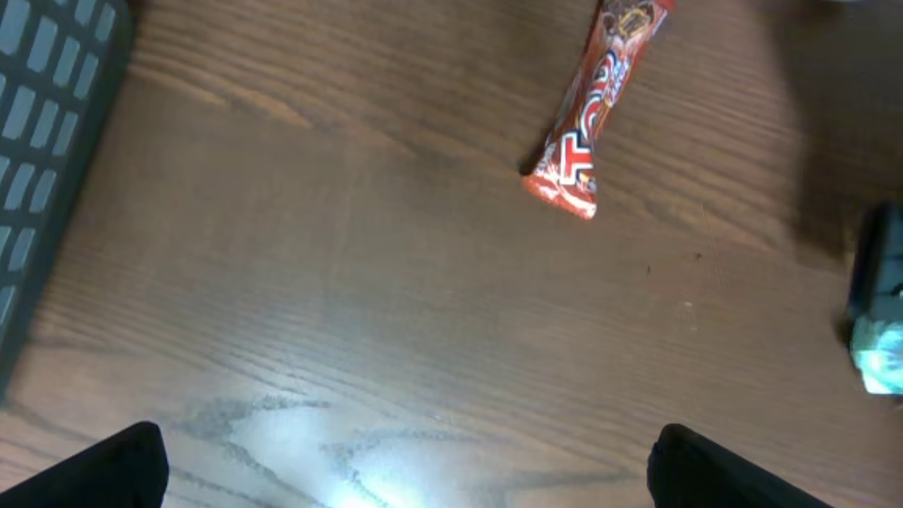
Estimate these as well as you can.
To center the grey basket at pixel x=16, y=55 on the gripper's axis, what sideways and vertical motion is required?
Left 0.185 meters / up 0.060 meters.
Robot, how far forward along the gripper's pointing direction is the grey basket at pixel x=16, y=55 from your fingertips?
Roughly 0.188 meters.
